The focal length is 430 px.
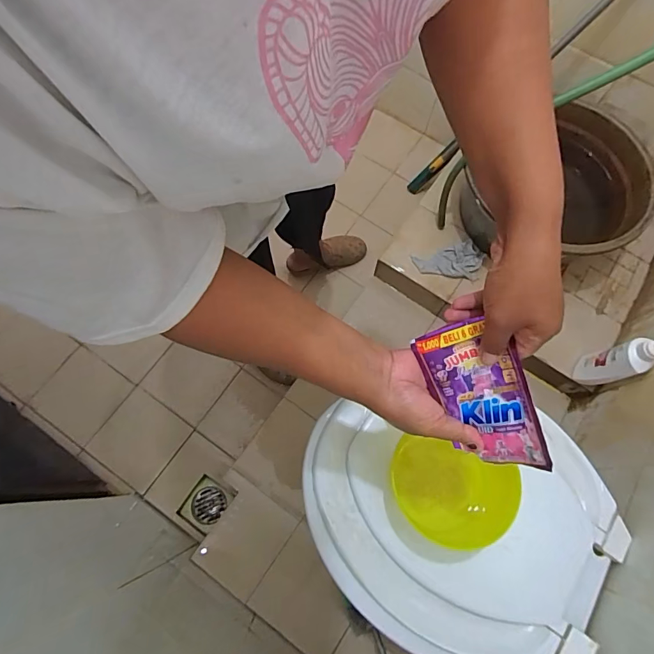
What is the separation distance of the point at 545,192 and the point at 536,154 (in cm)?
2.6

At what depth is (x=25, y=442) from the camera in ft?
3.347

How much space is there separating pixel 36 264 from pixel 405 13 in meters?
0.224

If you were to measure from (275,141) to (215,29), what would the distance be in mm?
51

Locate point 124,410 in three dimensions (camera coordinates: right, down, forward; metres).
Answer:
(-0.533, 0.220, 1.132)

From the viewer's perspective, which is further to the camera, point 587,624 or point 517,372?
point 587,624

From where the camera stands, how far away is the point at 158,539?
1.013m

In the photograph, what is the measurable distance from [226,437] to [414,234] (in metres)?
0.737

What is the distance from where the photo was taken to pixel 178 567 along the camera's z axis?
0.897 m

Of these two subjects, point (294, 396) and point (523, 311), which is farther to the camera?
point (294, 396)

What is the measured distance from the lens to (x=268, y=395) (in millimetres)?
1188

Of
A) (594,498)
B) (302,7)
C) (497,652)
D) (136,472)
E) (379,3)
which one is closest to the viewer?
(302,7)

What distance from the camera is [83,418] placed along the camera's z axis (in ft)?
3.660

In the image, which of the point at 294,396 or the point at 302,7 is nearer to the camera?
the point at 302,7

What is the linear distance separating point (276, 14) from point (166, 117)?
0.178 feet

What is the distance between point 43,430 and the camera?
3.527ft

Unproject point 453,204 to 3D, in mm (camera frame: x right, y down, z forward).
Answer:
(339, -330, 1153)

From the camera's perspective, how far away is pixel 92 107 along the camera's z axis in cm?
14.4

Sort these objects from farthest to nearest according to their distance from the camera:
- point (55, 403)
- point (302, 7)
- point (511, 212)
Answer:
point (55, 403), point (511, 212), point (302, 7)

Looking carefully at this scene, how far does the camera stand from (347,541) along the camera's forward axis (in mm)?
600

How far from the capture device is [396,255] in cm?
111.5

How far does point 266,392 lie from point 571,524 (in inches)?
30.69

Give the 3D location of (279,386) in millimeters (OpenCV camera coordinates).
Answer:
(-128, 161, 1159)
